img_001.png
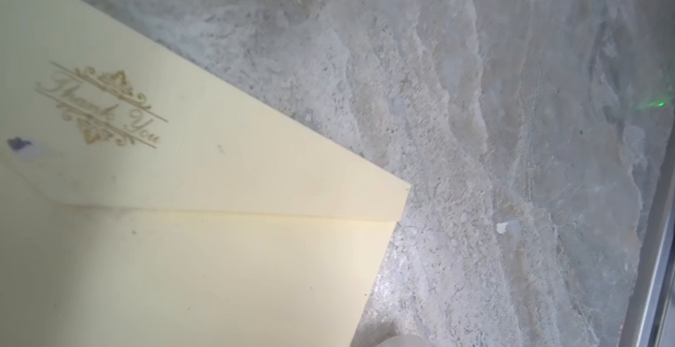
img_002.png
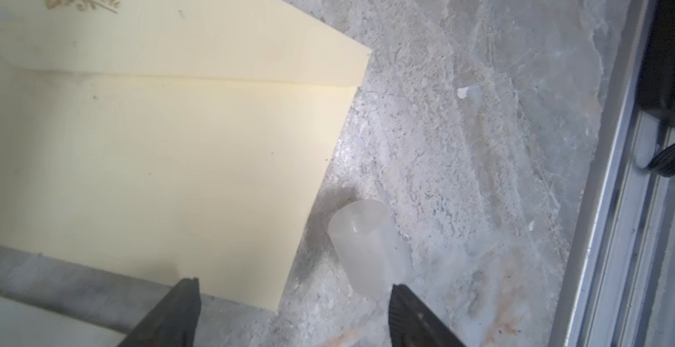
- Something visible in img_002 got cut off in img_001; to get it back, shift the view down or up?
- down
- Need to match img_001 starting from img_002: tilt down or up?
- up
